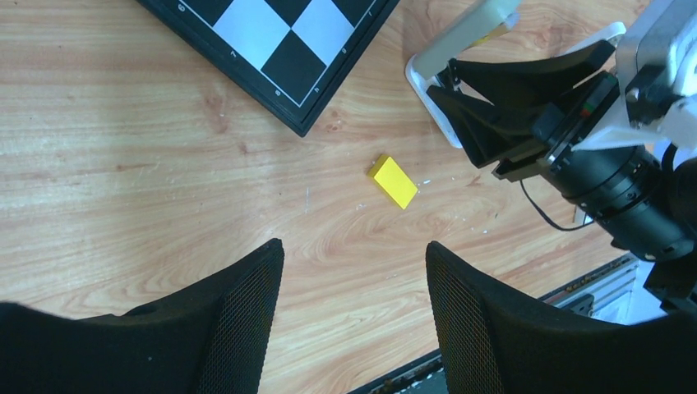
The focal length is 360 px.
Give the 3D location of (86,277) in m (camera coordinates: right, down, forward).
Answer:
(-0.167, 0.048, 0.218)

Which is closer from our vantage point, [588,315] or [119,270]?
[119,270]

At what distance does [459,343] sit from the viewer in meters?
0.097

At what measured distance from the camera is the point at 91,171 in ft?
0.682

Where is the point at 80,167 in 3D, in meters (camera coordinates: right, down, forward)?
(-0.160, -0.020, 0.204)

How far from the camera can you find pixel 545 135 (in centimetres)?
21.1

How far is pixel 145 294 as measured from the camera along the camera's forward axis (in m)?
0.239

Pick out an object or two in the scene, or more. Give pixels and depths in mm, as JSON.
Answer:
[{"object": "yellow block", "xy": [394, 181], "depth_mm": 319}]

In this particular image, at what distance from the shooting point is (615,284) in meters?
0.711

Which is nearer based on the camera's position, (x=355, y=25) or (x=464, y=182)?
(x=355, y=25)

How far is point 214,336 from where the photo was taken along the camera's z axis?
0.252 ft

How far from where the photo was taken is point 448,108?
0.301 metres

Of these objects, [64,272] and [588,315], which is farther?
[588,315]

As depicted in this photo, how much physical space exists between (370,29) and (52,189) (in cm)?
22.9

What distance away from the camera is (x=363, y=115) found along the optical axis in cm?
30.1

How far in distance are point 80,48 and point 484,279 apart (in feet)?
0.769

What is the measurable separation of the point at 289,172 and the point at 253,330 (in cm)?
18.4

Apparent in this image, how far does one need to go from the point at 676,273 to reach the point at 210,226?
325 millimetres
